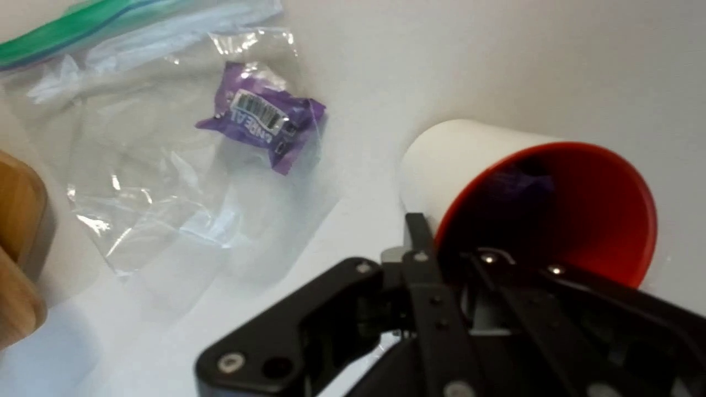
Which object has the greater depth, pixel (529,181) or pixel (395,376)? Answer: pixel (529,181)
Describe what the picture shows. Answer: A black gripper is at a cup with a white outside and red inside lying on its side on a white surface, next to a clear zip bag with a purple wrapped item and part of a brown wooden object.
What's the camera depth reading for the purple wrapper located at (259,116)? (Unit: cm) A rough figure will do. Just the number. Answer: 23
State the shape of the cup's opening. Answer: Round
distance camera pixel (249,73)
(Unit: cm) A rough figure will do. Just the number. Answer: 23
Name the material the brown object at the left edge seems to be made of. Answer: Wood
